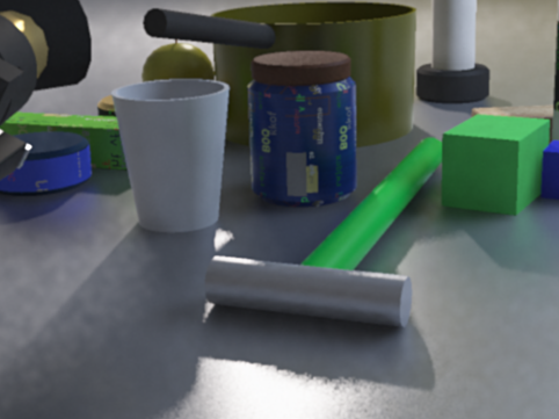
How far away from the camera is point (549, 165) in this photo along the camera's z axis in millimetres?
713

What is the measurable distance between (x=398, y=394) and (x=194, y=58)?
0.663 meters

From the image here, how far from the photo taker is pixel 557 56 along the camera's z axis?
81.4 centimetres

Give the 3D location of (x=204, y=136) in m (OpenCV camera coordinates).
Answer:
(-0.050, -0.049, 0.653)

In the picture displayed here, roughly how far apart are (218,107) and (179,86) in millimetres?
65

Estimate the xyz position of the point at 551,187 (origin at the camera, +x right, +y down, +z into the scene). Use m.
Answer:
(0.200, -0.016, 0.717)

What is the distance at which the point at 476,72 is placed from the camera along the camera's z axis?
1.059 m

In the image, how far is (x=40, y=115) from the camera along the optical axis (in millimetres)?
895

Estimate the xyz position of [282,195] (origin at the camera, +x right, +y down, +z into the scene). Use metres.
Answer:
(0.002, -0.010, 0.715)

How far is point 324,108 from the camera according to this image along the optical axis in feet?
2.278

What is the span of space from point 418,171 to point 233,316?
248 millimetres

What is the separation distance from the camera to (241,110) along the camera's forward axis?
0.902 metres

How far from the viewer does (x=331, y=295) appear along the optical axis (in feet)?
1.676

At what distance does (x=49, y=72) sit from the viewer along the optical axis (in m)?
0.636

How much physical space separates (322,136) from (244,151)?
0.655ft

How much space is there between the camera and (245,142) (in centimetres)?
91.0

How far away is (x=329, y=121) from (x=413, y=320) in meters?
0.221
